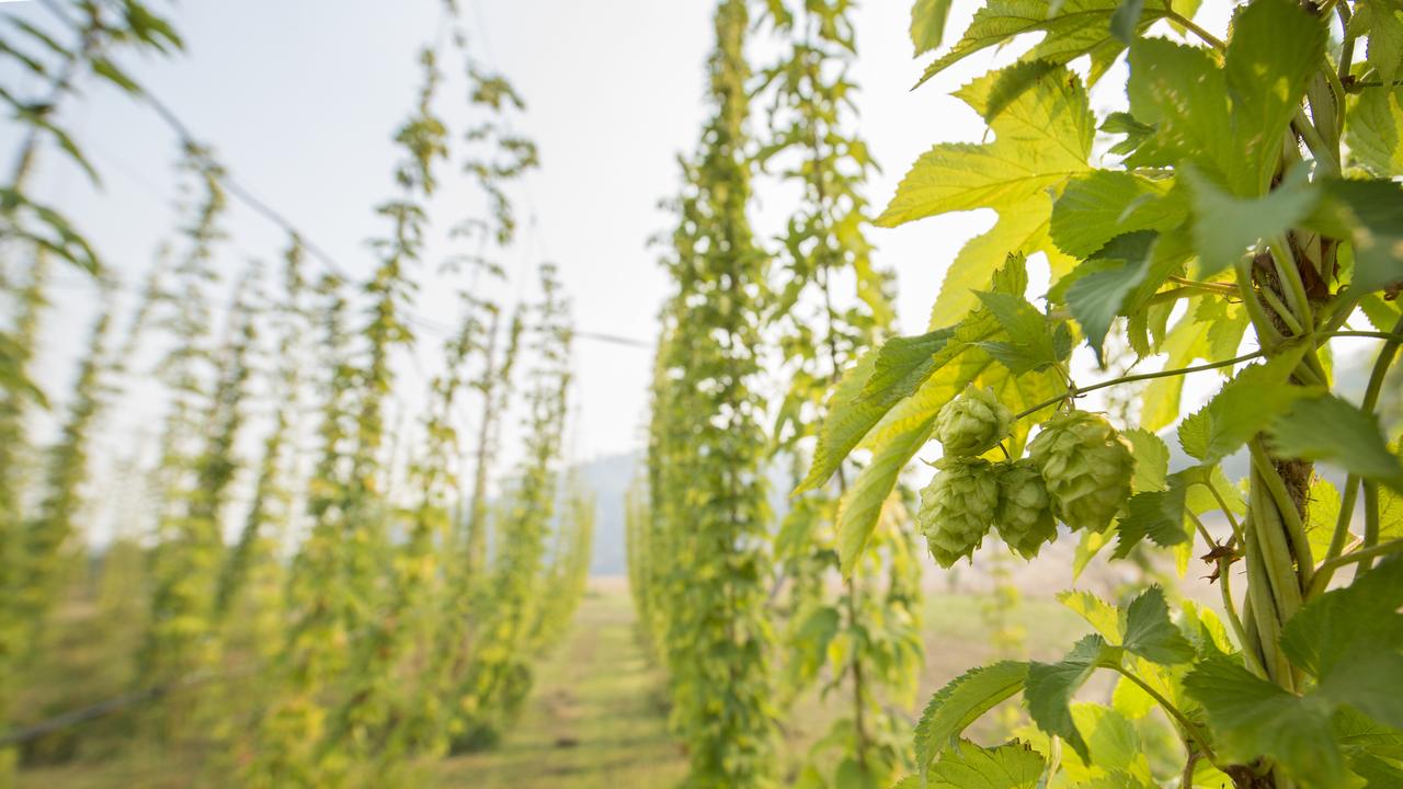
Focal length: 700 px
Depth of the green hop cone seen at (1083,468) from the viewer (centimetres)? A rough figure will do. 25
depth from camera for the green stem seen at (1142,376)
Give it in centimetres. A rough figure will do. 25
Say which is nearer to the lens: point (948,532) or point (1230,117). point (1230,117)
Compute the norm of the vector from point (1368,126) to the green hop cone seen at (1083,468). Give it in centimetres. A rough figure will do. 21
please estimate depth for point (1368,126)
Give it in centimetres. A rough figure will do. 30
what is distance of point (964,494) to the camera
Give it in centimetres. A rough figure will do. 27
